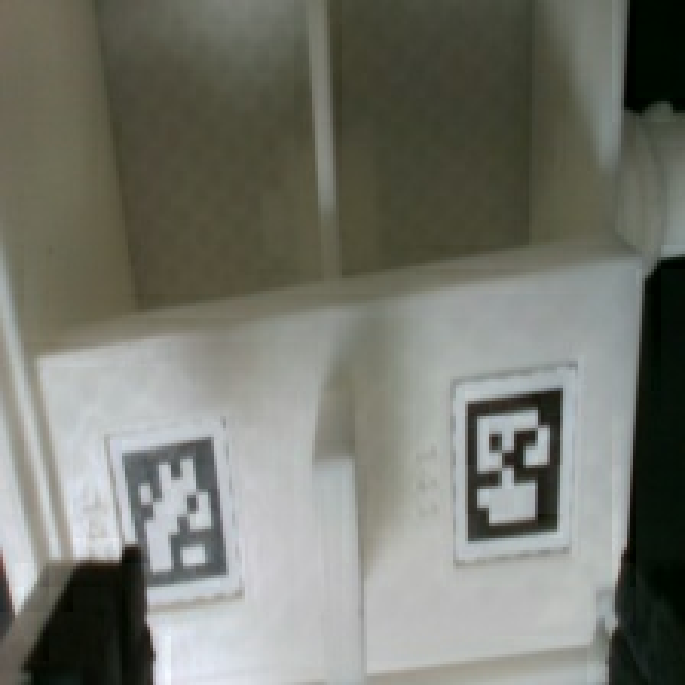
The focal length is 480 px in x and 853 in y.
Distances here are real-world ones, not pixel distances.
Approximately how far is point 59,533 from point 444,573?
0.09 metres

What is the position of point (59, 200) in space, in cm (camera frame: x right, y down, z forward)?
(-6.9, -1.8, 11.6)

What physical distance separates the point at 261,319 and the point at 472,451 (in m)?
0.05

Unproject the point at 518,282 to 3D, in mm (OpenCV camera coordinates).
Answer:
(34, -6, 96)

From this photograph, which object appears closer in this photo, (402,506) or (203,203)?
(402,506)

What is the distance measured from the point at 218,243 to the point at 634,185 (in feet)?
0.37

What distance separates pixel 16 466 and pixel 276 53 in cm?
8.7

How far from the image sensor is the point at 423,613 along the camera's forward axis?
111 millimetres

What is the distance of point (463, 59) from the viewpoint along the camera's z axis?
5.54 inches

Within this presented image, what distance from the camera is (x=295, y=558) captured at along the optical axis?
0.358 feet

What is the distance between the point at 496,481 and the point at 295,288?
50 millimetres

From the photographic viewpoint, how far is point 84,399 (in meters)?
0.10

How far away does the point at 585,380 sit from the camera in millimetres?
100

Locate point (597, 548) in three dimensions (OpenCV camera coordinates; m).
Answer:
(0.056, 0.027, 0.108)

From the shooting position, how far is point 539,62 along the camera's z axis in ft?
0.45

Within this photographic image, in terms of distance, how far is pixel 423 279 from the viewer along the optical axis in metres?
0.10

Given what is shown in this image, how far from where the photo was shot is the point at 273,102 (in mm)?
143

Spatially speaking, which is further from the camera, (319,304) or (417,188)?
(417,188)

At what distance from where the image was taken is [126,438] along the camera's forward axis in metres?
0.10

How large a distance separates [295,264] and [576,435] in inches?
3.37

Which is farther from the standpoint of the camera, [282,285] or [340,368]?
[282,285]
